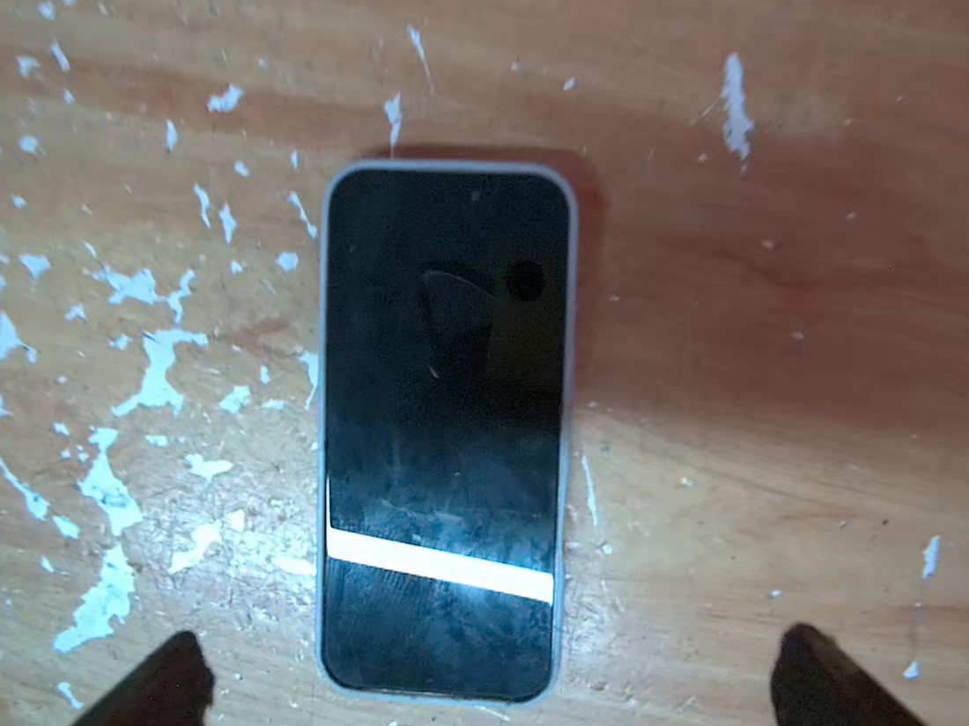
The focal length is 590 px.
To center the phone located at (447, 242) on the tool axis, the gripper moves 1.2 cm to the left and 2.8 cm up.
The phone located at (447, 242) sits 10.7 cm from the gripper's fingertips.
